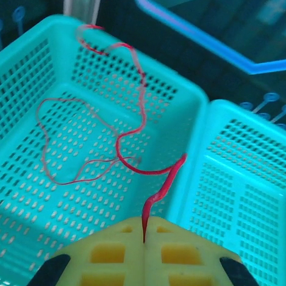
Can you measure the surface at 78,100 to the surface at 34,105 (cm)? 7.2 cm
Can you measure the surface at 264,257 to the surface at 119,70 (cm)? 37.5 cm
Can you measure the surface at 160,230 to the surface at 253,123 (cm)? 34.5 cm
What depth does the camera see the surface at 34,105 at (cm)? 35.9 cm
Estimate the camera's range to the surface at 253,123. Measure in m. 0.376 m
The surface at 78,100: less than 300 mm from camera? no
